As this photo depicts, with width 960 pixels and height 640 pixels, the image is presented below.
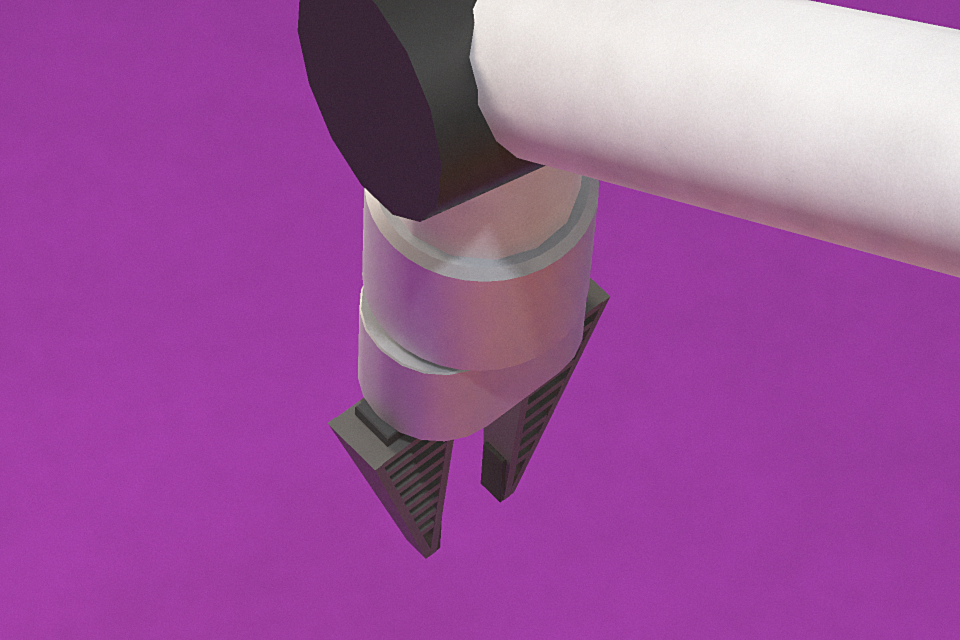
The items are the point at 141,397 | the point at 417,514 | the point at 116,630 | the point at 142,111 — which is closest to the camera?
the point at 417,514

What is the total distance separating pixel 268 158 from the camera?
2.86 m

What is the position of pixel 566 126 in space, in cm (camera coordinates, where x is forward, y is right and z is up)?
(117.0, 2.4, 5.4)

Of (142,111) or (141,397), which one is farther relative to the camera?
(142,111)

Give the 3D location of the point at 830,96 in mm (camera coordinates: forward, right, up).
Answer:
(1072, 89, 57)

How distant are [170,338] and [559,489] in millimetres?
296

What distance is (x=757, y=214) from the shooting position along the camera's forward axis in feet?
3.67

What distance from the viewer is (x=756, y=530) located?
2550 mm

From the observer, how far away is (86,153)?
287.5 cm

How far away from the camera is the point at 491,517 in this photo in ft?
8.44

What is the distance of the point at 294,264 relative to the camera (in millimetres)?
2770

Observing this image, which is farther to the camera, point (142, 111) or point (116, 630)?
point (142, 111)

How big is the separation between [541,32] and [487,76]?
0.090ft

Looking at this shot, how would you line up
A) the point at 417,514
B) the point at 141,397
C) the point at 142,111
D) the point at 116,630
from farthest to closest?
the point at 142,111
the point at 141,397
the point at 116,630
the point at 417,514

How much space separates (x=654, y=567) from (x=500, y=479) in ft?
3.49

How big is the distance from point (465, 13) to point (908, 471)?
4.636ft

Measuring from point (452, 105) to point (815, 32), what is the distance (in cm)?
14.4

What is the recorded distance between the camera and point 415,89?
1.20 meters

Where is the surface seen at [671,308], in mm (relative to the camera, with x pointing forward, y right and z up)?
(2714, 123, 7)

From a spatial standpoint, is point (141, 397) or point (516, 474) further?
point (141, 397)

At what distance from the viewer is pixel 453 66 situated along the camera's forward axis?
1.20 m

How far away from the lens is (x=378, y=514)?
2.58 m

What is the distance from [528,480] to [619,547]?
84mm
